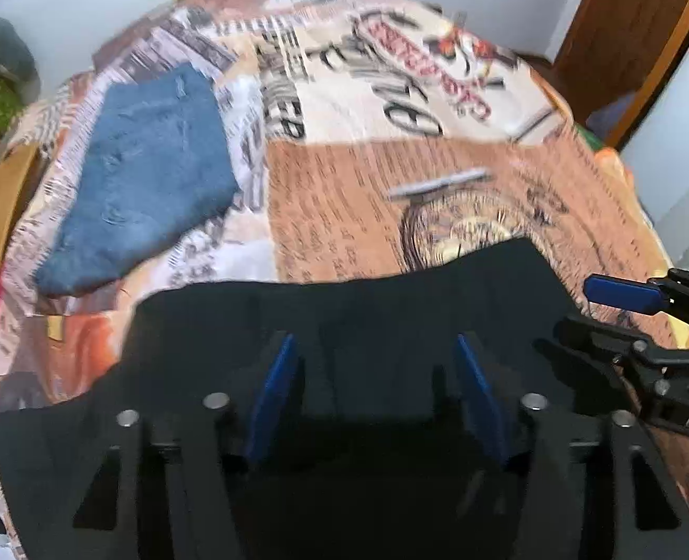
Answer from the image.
- How far does the camera sit from pixel x=544, y=19? [cm]
- about 125.3 centimetres
- How far does the camera sit from pixel x=522, y=367? [cm]
- about 16.3 centimetres
- How far does the camera sit from pixel x=371, y=444? [cm]
- about 14.1 centimetres
- How far does the camera sit from pixel x=433, y=190? [cm]
- about 27.4 centimetres
